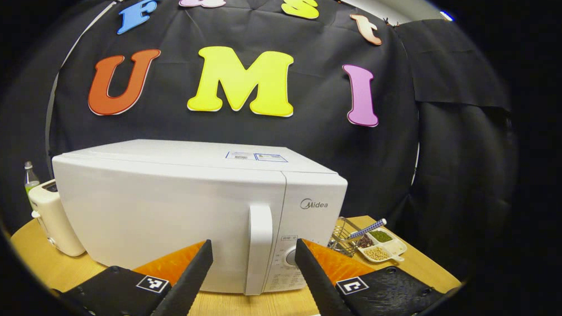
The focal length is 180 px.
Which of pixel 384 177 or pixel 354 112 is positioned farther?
pixel 384 177

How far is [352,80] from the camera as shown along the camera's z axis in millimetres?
582

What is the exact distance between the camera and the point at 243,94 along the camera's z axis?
1.713 feet

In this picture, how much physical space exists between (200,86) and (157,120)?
186 millimetres

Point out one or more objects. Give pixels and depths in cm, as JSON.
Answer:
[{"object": "microwave", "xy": [172, 224], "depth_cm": 14.5}]

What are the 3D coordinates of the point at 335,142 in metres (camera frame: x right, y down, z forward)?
(0.188, -0.060, 0.591)

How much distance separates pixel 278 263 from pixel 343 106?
1.893 feet

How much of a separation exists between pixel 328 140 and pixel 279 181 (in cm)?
46.1

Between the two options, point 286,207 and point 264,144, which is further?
point 264,144

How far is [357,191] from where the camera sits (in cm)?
63.7

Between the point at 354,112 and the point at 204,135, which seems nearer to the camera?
the point at 204,135

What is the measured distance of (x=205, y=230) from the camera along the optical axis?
15.4cm

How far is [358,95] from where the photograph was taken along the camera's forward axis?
23.24 inches

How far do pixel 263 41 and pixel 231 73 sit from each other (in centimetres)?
19.9

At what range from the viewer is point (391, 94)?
64.3cm

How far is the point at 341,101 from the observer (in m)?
0.581

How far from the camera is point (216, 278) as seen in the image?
173mm

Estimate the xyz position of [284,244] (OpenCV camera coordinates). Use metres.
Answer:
(0.007, 0.107, 0.176)
